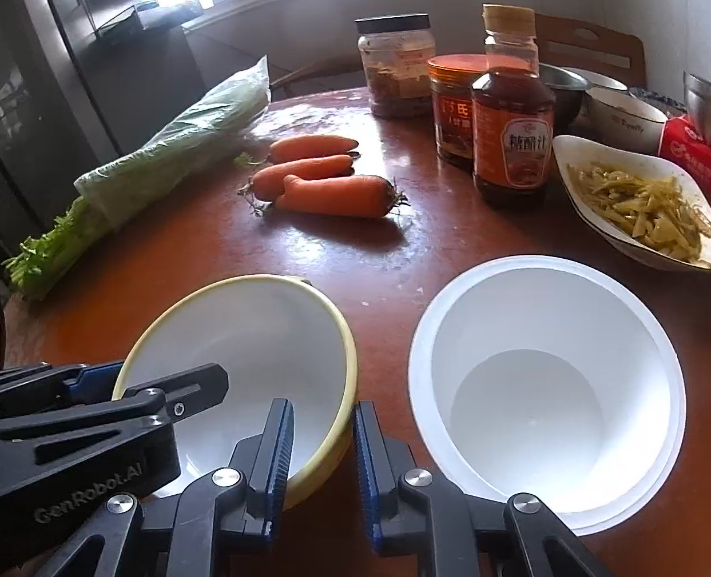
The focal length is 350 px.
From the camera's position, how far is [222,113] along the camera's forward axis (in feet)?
1.25

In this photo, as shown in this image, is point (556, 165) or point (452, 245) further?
point (556, 165)

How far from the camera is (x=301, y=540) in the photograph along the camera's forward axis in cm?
12.1

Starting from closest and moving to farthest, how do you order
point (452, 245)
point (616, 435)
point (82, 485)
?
1. point (82, 485)
2. point (616, 435)
3. point (452, 245)

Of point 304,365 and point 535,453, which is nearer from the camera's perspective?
point 535,453

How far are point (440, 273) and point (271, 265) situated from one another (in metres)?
0.12

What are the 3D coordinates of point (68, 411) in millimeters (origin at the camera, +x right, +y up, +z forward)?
(-88, -36, 77)

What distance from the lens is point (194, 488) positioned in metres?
0.07

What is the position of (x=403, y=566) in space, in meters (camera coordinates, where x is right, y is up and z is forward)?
(0.022, -0.110, 0.108)

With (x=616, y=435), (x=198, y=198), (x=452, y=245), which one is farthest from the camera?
(x=198, y=198)

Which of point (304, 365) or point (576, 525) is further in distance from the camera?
point (304, 365)

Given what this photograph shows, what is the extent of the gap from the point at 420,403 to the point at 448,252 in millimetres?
144

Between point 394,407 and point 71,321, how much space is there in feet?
0.98

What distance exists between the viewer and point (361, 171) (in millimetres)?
327

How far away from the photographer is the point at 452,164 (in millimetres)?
314

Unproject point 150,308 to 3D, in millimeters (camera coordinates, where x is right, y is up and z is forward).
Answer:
(-159, -13, 241)

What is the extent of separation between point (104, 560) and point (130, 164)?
1.260ft

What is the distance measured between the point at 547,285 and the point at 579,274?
0.051 ft

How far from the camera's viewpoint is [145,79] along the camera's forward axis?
805 millimetres

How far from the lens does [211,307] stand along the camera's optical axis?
0.534 feet

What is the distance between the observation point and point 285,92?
3.487 ft

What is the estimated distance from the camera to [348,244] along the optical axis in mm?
251

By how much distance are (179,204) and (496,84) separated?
0.34 m
